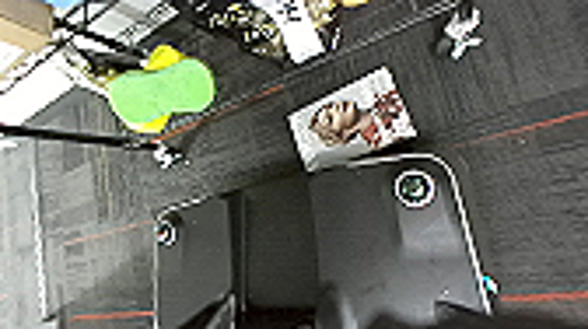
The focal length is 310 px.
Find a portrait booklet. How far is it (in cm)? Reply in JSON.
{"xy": [355, 120], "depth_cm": 73.8}
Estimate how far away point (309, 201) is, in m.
0.585
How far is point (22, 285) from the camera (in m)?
1.549
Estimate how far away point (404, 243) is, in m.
0.449
